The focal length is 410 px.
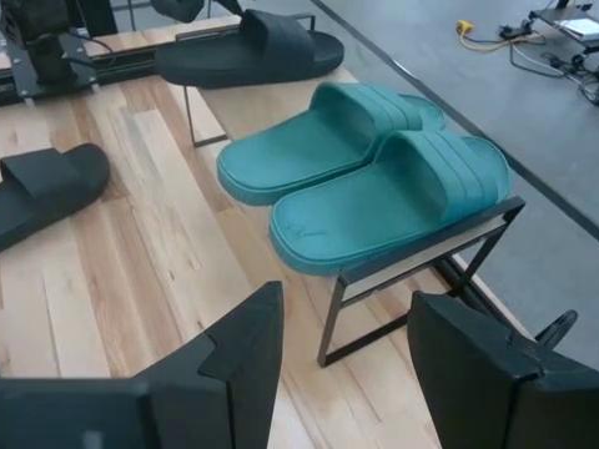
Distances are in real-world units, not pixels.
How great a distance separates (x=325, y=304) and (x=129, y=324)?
22.7 centimetres

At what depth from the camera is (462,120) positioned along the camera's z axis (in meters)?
2.202

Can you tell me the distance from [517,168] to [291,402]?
6.422 feet

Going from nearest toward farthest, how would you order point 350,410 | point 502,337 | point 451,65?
point 502,337
point 350,410
point 451,65

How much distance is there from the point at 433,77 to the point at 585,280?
1.475m

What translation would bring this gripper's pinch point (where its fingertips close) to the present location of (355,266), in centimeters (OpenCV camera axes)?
(3.3, 1.5, 22.1)

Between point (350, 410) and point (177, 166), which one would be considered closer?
point (350, 410)

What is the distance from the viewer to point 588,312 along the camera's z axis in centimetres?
148.2

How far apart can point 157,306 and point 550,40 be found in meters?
3.389

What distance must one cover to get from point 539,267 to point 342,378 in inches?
58.55

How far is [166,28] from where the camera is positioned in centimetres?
87.7

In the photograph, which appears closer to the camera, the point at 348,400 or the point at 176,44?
the point at 348,400

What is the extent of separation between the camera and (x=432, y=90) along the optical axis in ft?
7.804

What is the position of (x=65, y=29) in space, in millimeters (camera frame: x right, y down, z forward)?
(-374, -312, 649)

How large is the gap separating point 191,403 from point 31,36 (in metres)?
0.774

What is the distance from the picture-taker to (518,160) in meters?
2.019

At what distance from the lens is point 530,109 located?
91.41 inches

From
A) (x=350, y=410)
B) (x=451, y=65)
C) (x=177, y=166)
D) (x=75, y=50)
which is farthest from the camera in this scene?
(x=451, y=65)

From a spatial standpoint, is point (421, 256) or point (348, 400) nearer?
point (421, 256)

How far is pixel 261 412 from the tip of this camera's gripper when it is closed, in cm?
4.0

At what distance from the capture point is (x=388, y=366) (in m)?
0.448

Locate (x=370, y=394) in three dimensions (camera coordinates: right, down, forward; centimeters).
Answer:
(7.5, 18.1, 42.7)

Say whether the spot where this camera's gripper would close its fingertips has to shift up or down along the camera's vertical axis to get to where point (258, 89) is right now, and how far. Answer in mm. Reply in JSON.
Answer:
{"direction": "up", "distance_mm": 190}

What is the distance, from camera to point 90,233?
1.754 ft

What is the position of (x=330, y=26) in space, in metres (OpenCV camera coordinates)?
(0.216, -1.397, 2.847)

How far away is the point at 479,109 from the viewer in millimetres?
2287

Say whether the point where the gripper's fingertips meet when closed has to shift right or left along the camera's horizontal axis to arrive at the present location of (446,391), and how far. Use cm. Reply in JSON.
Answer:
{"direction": "right", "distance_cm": 1.7}
